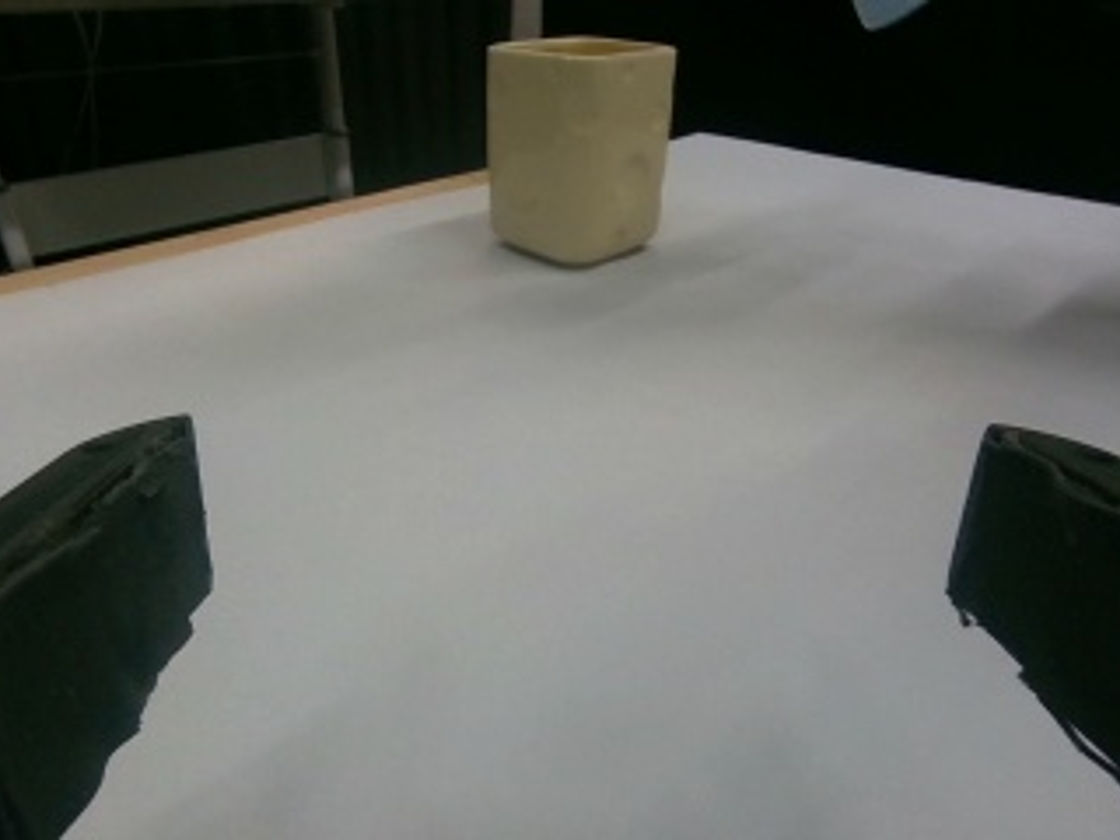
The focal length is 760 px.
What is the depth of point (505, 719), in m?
0.181
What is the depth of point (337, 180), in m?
1.688
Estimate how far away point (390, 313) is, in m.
0.385
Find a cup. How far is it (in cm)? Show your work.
Position in the image: (579, 148)
Endpoints: (491, 152), (663, 152)
Size in pixels = 663 − 491 = 172 px
True size ≈ 9.6 cm
Depth = focal length × true size ÷ size in pixels = 760 × 9.6 ÷ 172 = 42.4 cm
